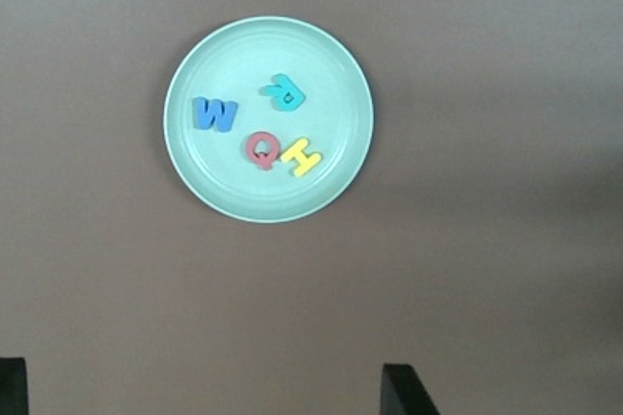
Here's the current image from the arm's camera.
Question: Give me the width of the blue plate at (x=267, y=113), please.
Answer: 19.8 centimetres.

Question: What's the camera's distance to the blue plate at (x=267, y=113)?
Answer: 58.9 centimetres.

